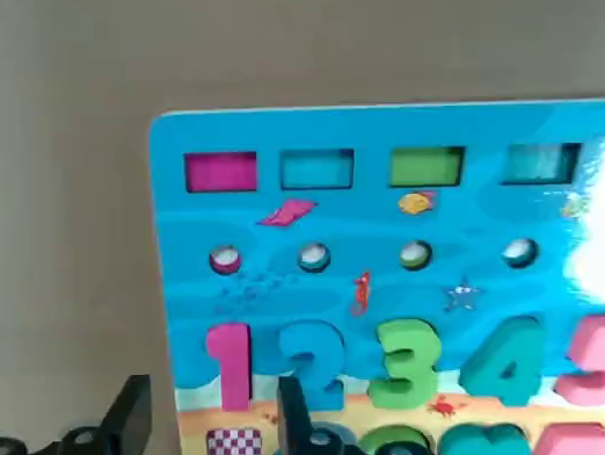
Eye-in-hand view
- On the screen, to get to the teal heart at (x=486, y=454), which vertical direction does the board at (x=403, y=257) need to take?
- Down
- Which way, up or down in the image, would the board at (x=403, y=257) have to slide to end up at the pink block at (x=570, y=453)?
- Down
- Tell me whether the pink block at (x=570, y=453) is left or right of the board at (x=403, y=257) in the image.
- Right
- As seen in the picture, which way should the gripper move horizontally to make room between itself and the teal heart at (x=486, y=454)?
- Left
